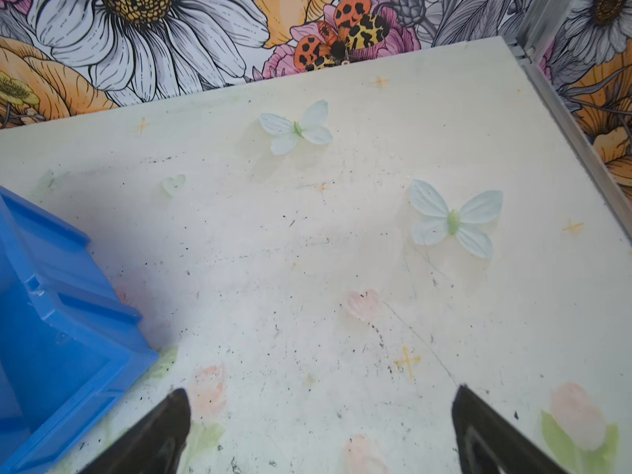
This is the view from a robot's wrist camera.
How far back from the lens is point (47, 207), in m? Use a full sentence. The camera sees point (47, 207) at a depth of 0.385 metres.
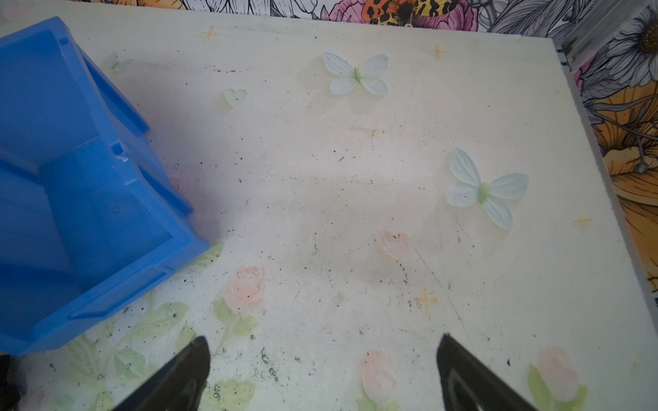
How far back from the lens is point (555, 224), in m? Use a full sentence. The camera sees point (555, 224) at a depth of 0.288 metres.
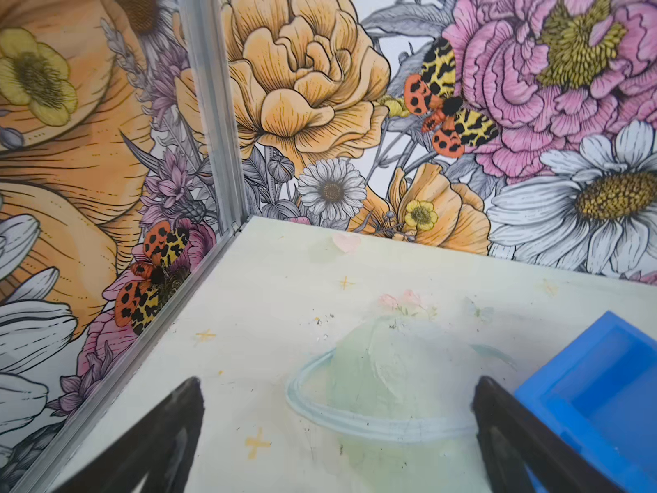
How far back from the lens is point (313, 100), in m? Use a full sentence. The camera sees point (313, 100) at a depth of 0.430 metres.
